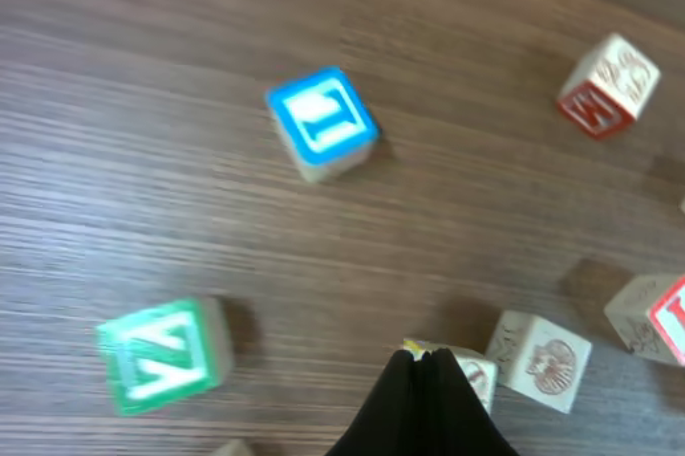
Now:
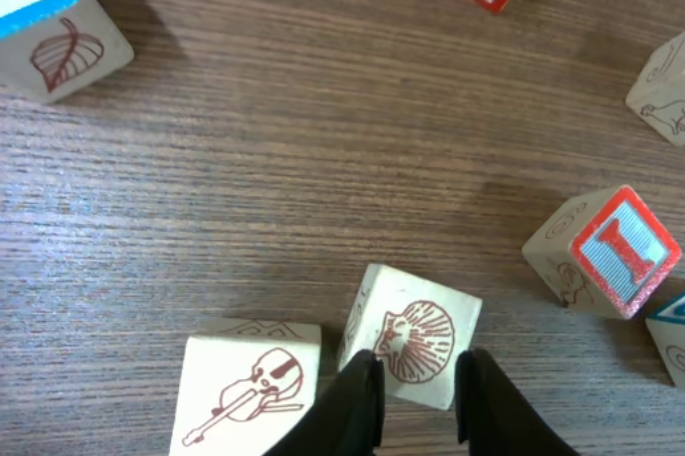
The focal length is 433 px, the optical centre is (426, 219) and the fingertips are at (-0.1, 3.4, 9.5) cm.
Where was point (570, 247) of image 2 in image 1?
[648, 313]
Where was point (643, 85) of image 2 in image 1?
out of view
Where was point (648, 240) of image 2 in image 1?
out of view
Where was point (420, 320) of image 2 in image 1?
[555, 352]
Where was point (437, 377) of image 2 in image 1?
[564, 392]
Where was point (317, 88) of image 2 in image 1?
[477, 184]
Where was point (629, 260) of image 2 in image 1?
out of view
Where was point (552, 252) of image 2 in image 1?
[633, 315]
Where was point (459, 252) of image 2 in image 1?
[561, 307]
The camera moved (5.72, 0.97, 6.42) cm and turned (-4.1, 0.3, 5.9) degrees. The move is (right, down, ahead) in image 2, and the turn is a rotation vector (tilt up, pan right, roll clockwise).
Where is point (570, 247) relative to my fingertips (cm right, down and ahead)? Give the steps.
Same point in image 1: (648, 313)
Lens distortion: small
Corrected for the turn = (648, 313) rotated by (4.1, -0.3, -5.9) degrees = (650, 258)
Shift in x = 650 − 570 = 80 px
Pixels from centre = 650 − 426 = 224 px
Depth = (focal length × move right − pixels from centre × move ahead) / shift = (433 × 5.72 − 224 × 6.42) / 80 = (2476.76 − 1438.08) / 80 = 1038.68 / 80 = 13.0 cm
Right of the camera = (x − centre x) × depth / focal length = (570 − 426) × 13.0 / 433 = 4.3 cm
Down from the camera = (y − centre y) × depth / focal length = (247 − 219) × 13.0 / 433 = 0.8 cm
From the fingertips = (right, down, depth) − fingertips = (4.3, 0.8, 13.0) − (-0.1, 3.4, 9.5) = (4.4, -2.6, 3.5) cm
Between the fingers? no
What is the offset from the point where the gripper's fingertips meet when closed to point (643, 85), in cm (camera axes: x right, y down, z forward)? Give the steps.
Same point in image 1: out of view, so can't triangulate
Estimated depth ≈ 16.6 cm
Right of the camera = (x − centre x) × depth / focal length = (643 − 426) × 16.6 / 433 = 8.3 cm
Down from the camera = (y − centre y) × depth / focal length = (85 − 219) × 16.6 / 433 = -5.1 cm
From the fingertips = (right, down, depth) − fingertips = (8.3, -5.1, 16.6) − (-0.1, 3.4, 9.5) = (8.4, -8.5, 7.1) cm
Between the fingers? no
